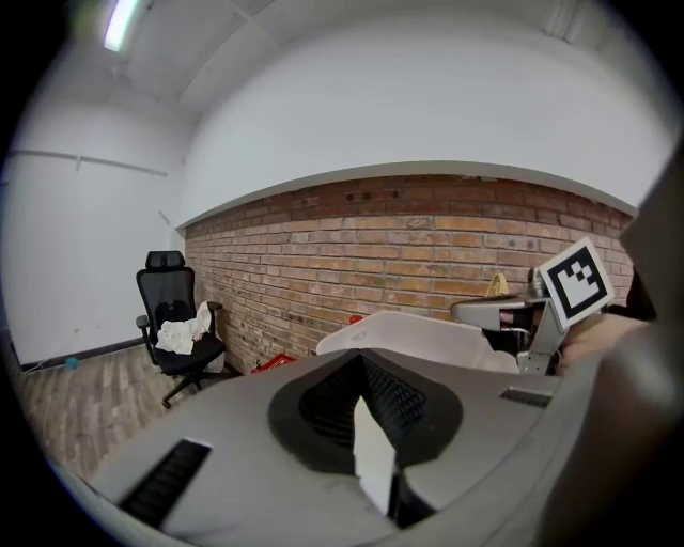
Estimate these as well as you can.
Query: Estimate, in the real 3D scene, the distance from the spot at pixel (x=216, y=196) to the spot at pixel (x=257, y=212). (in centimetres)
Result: 38 cm.
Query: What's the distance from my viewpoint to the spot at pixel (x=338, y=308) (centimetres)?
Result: 68 cm.
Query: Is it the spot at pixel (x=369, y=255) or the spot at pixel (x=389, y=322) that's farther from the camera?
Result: The spot at pixel (x=369, y=255).
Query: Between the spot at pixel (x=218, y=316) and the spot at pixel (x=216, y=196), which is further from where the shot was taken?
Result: The spot at pixel (x=218, y=316).
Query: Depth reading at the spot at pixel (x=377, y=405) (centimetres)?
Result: 8 cm.
